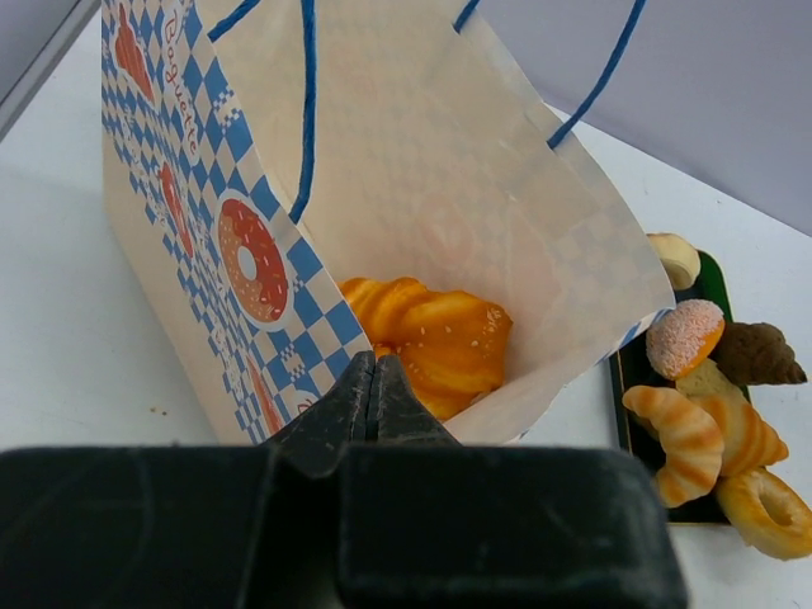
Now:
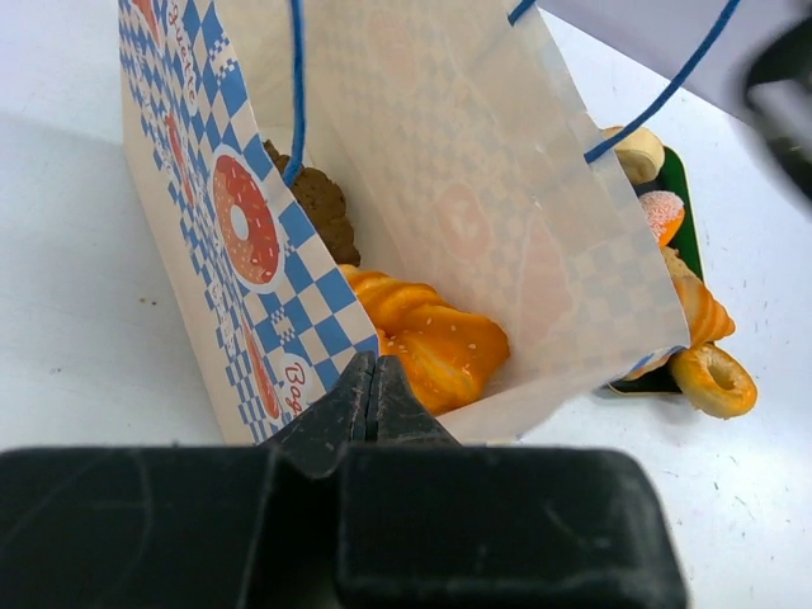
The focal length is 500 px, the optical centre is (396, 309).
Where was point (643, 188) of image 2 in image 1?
[679, 296]
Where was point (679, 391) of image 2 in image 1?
[727, 522]
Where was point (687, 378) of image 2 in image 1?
[735, 509]
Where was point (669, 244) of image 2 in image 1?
[709, 356]
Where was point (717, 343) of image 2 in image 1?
[769, 468]
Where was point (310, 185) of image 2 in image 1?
hidden
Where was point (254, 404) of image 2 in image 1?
hidden
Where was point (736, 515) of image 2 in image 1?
out of view
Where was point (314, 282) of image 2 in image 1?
moved
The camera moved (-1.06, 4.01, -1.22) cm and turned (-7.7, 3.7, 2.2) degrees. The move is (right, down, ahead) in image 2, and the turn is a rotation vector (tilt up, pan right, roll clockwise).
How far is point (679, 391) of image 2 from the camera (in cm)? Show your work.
In image 1: (727, 522)
Lens distortion: small
With the camera's turn undone = (727, 522) rotated by (7.7, -3.7, -2.2) degrees = (675, 429)
Parallax in y = 429 − 391 = 38 px
Pixels from centre = 429 − 309 = 120 px
Depth = (focal length × move down − pixels from centre × move ahead) ÷ parallax = (500 × 4.01 − 120 × (-1.22)) ÷ 38 = (2005 − (-146.4)) ÷ 38 = 2151.4 ÷ 38 = 56.6 cm
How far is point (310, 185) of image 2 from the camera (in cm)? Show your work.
In image 1: hidden, so can't triangulate
Estimated depth ≈ 41.4 cm
